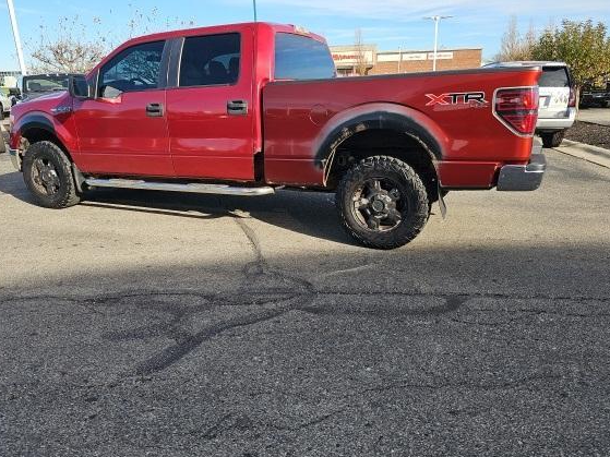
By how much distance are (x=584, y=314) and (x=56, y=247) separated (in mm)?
4738

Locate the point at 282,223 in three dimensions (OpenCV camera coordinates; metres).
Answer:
(-0.26, -0.06, 6.21)

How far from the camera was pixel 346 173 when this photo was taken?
203 inches

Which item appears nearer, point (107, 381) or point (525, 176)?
point (107, 381)

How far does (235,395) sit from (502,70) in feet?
10.6

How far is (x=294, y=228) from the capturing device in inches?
235

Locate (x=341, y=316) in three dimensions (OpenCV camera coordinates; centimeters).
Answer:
(24, 60, 369)

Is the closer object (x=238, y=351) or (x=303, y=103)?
(x=238, y=351)

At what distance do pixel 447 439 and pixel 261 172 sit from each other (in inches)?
144

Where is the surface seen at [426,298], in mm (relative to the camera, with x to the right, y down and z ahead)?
(884, 509, 3948)

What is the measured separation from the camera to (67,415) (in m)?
2.70

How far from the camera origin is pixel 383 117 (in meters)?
4.70

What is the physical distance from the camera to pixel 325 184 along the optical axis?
17.3 feet

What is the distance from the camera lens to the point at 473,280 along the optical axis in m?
4.27

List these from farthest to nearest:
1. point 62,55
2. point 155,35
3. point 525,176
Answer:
point 62,55, point 155,35, point 525,176

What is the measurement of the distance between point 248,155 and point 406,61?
218 ft

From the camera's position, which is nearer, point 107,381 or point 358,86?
point 107,381

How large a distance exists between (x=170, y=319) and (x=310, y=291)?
3.44ft

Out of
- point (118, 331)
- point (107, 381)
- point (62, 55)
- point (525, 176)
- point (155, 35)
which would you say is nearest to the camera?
point (107, 381)

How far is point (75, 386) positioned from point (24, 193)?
607 cm

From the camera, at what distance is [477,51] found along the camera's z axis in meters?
64.3

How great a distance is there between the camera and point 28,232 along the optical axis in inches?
237

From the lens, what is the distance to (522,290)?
4.06 metres
